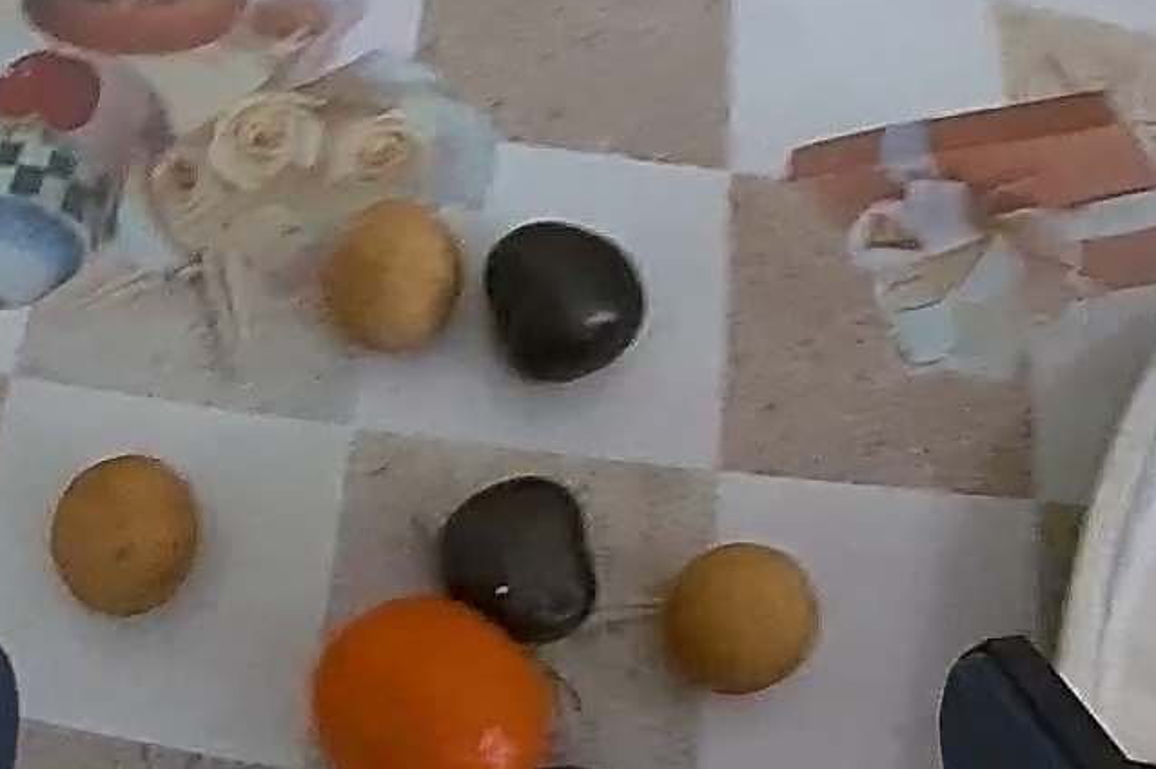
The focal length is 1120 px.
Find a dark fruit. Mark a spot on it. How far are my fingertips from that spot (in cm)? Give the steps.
Where the fingertips would meet: at (467, 601), depth ≈ 13.1 cm
Dark fruit: at (518, 557), depth ≈ 17.4 cm
Ahead = object depth - fingertip depth = 17.4 - 13.1 = 4.3 cm
Right of the fingertips ≈ 0.8 cm
Down from the fingertips ≈ 0.4 cm
Straight-line distance = √(ahead² + right² + down²) = √(4.3² + 0.8² + 0.4²) = 4.4 cm
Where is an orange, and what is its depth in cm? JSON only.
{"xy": [431, 710], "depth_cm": 15.2}
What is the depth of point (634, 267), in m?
0.199
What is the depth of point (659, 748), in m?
0.181
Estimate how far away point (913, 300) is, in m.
0.214
